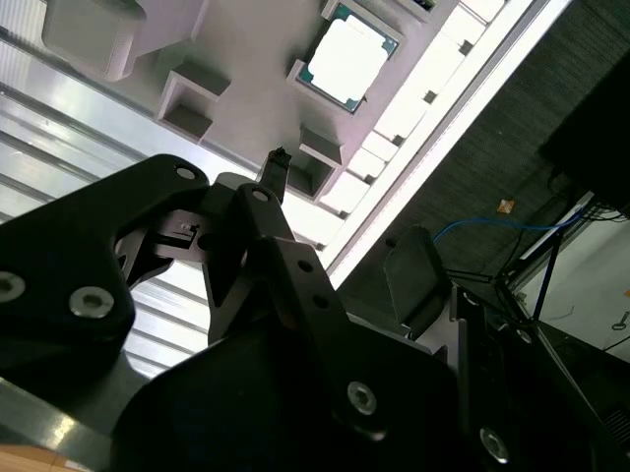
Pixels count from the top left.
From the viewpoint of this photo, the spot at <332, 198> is 0.34 m away.
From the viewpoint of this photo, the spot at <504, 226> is 1.28 m away.
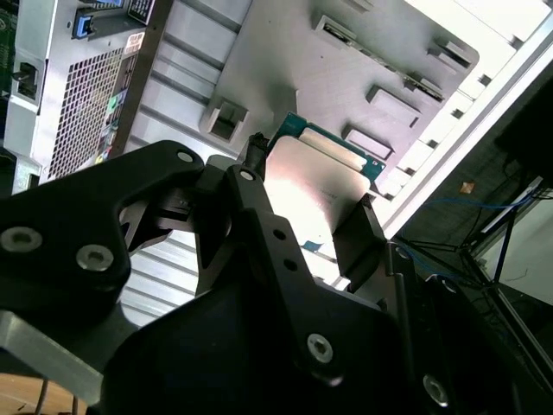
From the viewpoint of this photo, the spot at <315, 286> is 0.08 m away.
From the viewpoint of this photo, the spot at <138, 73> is 0.33 m away.
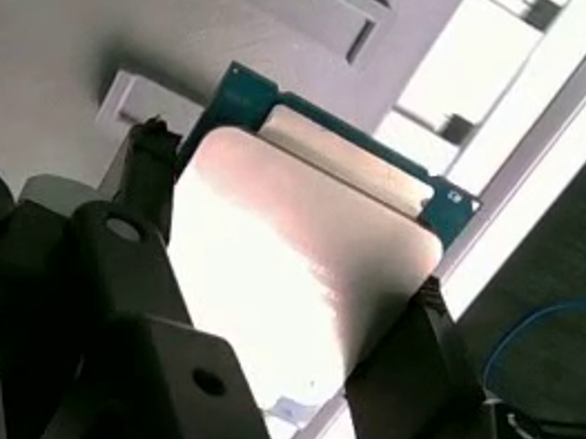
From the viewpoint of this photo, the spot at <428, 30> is 0.26 m away.
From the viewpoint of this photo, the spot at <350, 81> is 0.26 m away.
